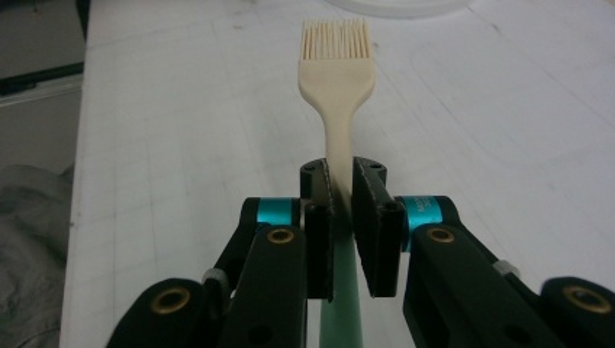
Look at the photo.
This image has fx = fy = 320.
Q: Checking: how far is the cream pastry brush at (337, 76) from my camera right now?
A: 5.3in
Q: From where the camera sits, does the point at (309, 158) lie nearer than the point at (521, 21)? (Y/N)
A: Y
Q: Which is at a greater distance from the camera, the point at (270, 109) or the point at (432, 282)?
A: the point at (270, 109)
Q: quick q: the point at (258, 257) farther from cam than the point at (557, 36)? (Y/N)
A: N
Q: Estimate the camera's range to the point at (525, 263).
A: 6.8in
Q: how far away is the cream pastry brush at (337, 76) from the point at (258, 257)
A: 3.8in
